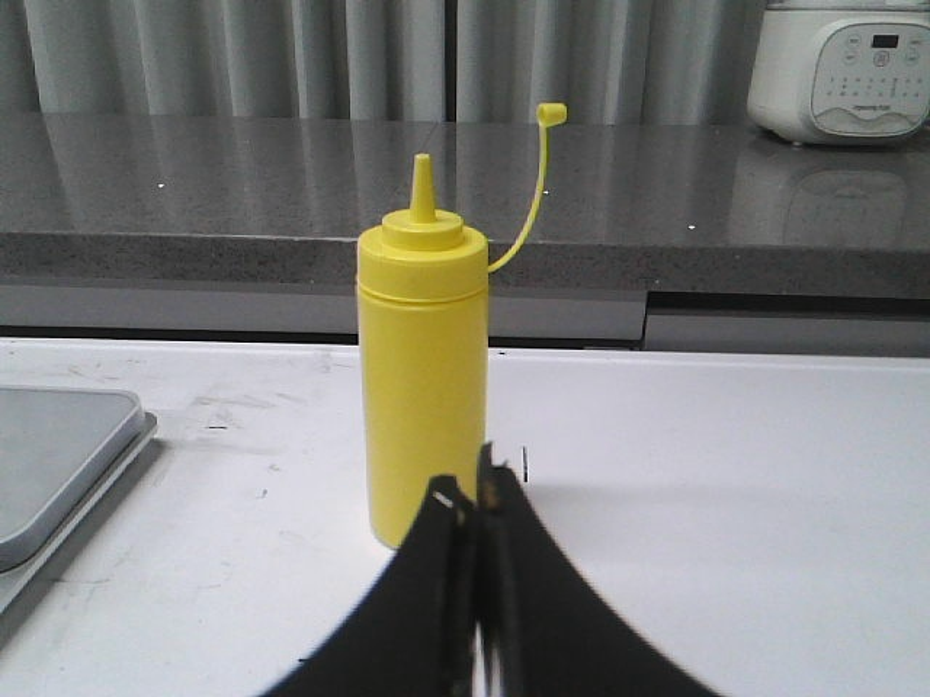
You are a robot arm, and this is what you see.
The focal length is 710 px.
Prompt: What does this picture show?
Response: A yellow squeeze bottle stands on a white table in front of dark gripper fingers, with a grey object at the left and a white appliance on a dark counter behind.

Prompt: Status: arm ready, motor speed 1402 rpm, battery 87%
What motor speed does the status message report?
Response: The reported motor speed is 1402 rpm.

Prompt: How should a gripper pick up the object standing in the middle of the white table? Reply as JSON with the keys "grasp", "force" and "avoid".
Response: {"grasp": "close around the sides of the body and keep it upright", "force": "gentle, since the sides may be squeezable", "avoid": "pulling on the thin strap or the pointed nozzle"}

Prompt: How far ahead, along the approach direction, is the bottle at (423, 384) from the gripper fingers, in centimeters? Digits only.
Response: 20.1

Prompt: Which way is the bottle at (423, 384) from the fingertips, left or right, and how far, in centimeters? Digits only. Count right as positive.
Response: -2.2

